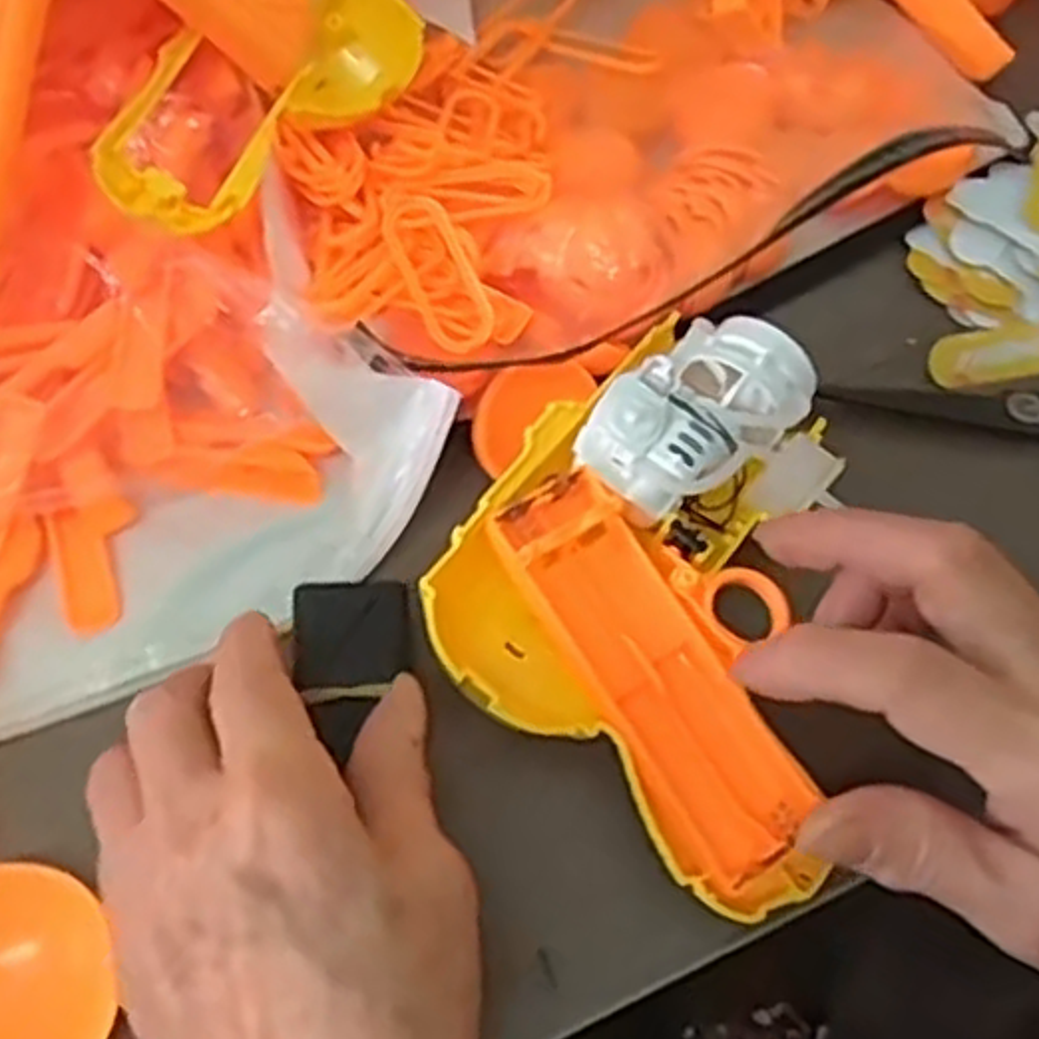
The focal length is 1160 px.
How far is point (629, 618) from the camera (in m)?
0.303
